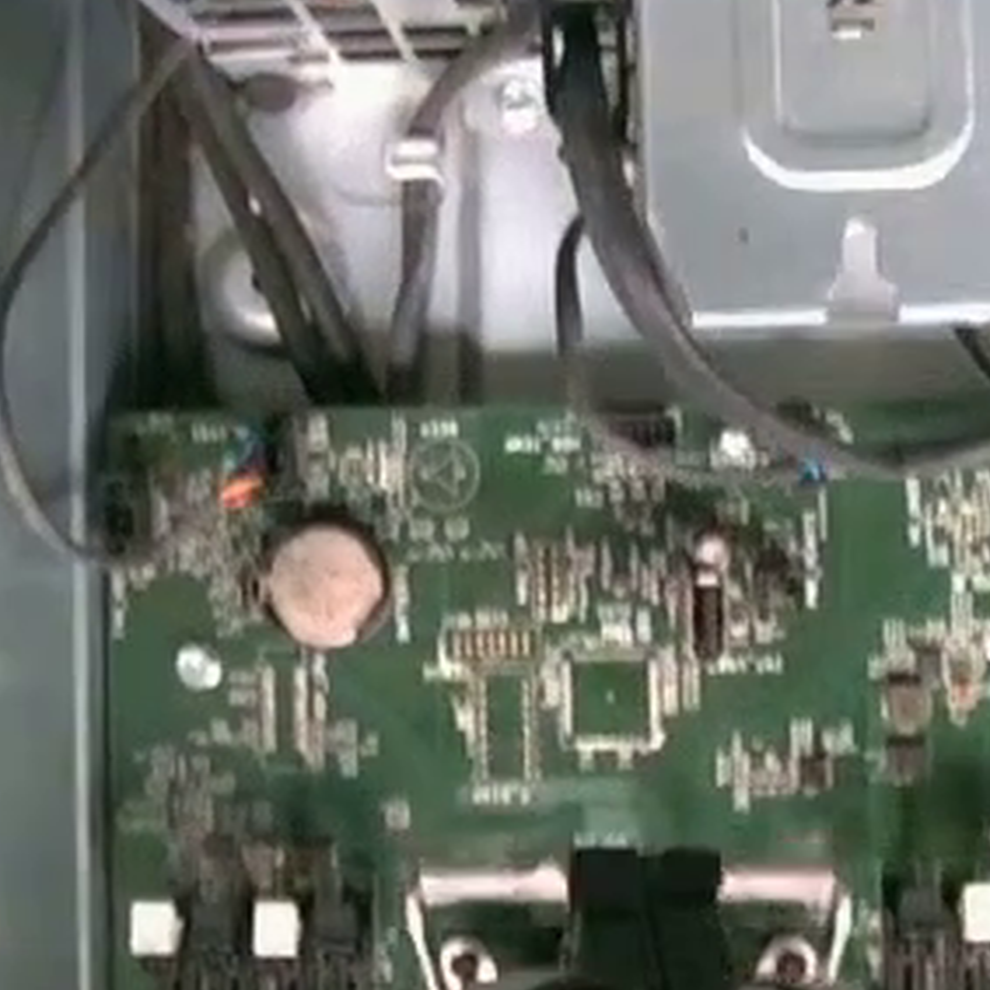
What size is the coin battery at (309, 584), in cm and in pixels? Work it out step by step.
Real size ≈ 2.2 cm
Edges: (260, 584), (390, 584)
Size in pixels = 390 - 260 = 130 px
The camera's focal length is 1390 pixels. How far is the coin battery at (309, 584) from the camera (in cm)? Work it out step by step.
Distance from the camera = focal length × real size / size in pixels = 1390 × 2.2 / 130 = 23.5 cm
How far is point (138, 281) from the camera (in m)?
0.258
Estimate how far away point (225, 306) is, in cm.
26.0
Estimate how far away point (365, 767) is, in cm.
24.2
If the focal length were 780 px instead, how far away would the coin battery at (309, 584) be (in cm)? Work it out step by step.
Distance from the camera = focal length × real size / size in pixels = 780 × 2.2 / 130 = 13.2 cm
